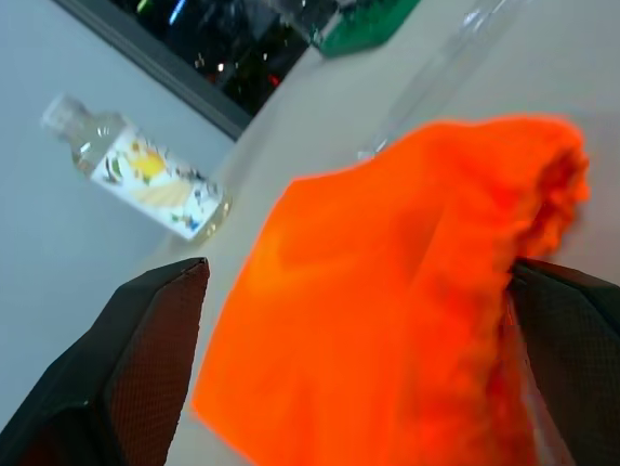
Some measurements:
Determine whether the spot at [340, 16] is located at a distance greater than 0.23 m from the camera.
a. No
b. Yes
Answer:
b. Yes
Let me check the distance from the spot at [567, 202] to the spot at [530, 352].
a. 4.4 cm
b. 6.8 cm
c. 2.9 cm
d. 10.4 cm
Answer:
a. 4.4 cm
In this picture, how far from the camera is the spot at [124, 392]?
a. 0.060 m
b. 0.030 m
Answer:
a. 0.060 m
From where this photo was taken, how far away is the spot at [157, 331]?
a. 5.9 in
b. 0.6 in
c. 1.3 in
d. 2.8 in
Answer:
d. 2.8 in
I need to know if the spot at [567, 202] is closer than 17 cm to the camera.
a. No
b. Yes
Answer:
b. Yes
